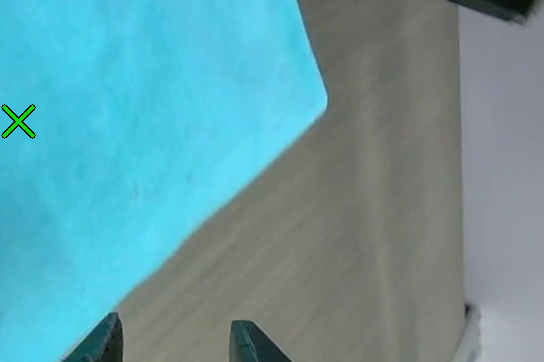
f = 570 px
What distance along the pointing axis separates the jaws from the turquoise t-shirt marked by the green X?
The forward distance from the fingertips along the tool axis to the turquoise t-shirt marked by the green X is 2.7 in.

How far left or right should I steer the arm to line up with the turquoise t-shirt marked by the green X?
I need to move sideways to line up with the turquoise t-shirt marked by the green X, and the move is 2.0 in left.

